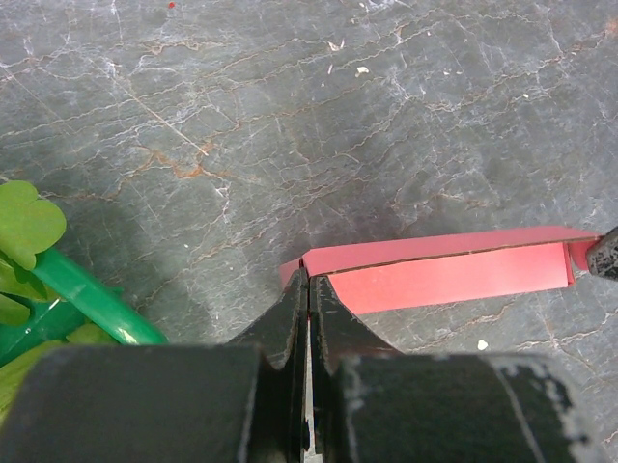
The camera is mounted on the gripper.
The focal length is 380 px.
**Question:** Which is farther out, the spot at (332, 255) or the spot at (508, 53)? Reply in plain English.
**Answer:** Probably the spot at (508, 53).

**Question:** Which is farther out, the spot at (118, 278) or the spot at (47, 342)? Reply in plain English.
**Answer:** Probably the spot at (118, 278).

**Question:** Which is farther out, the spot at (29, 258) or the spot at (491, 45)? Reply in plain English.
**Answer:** Probably the spot at (491, 45).

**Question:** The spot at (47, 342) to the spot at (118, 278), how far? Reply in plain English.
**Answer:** Just about 0.051 m.

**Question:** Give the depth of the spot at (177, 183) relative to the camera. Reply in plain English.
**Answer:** Looks like 0.226 m.

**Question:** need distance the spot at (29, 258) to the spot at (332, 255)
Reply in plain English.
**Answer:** 0.119 m or so.

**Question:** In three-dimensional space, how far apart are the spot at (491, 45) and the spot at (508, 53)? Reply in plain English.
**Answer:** Approximately 0.015 m.

